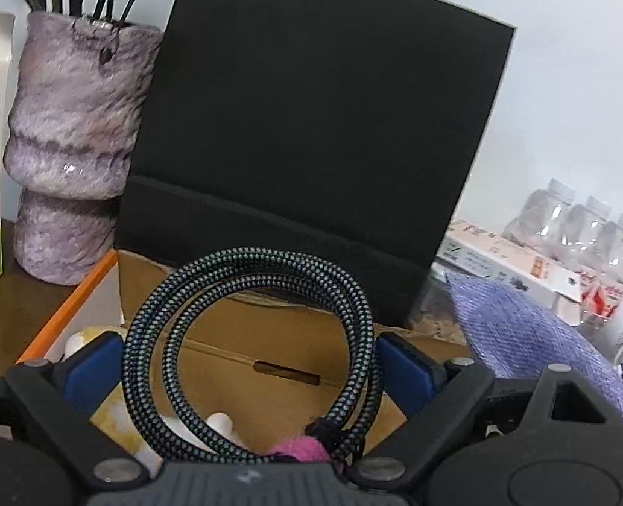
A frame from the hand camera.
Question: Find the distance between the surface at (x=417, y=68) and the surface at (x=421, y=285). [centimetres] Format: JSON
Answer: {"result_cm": 17.0}

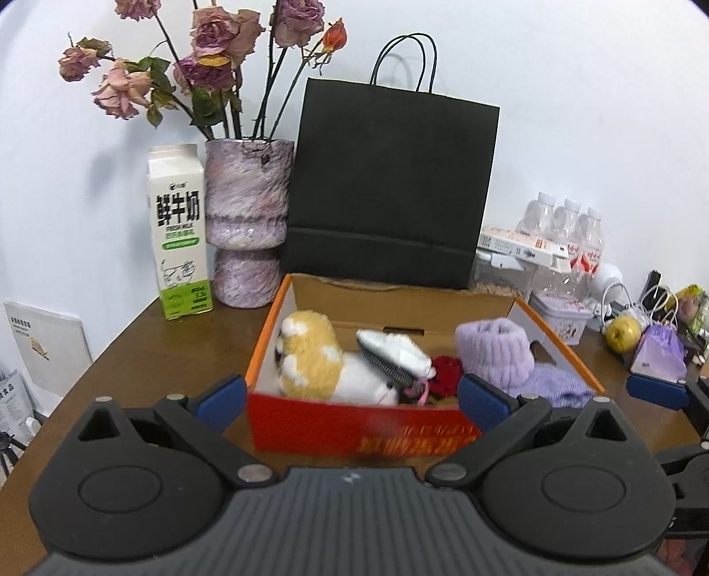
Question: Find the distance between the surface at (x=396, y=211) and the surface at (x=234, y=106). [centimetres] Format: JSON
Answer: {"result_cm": 24.2}

